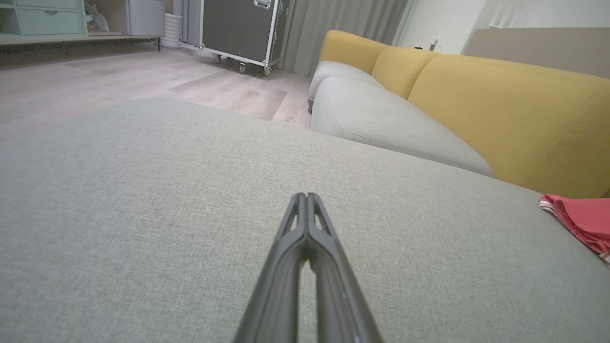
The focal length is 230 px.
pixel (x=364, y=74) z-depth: 2.12 meters
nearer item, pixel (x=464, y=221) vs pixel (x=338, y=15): Pixel (x=464, y=221)
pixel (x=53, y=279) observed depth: 0.13 meters
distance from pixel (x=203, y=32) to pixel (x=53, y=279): 2.79 meters
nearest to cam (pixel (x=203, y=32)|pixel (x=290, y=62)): Pixel (x=203, y=32)
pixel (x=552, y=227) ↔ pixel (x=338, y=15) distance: 3.56 meters
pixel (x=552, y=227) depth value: 0.35 meters
